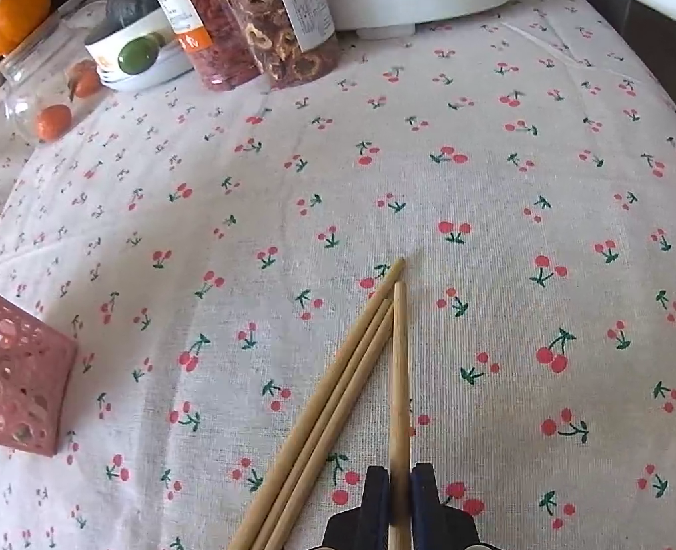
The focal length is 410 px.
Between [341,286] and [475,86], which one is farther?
[475,86]

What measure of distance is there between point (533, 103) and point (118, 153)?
29.0 centimetres

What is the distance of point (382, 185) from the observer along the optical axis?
192mm

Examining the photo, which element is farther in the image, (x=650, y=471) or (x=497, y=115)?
(x=497, y=115)

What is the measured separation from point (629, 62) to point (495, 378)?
25.9cm

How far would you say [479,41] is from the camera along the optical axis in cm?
24.6

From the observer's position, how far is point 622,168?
167mm

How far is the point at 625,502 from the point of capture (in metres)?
0.097

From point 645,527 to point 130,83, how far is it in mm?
449

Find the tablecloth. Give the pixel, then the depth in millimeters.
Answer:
(532,185), 173 millimeters

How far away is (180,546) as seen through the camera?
0.427 feet

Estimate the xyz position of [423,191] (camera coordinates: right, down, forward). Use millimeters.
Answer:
(38, -39, 185)

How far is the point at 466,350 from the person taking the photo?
0.142 metres

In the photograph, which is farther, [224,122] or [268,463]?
[224,122]

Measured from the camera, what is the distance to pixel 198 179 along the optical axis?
9.13 inches

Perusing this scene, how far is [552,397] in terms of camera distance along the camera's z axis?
0.409 feet

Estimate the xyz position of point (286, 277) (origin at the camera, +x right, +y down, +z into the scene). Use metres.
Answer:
(-0.023, 0.001, 0.180)

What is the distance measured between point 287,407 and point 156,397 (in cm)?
6.6
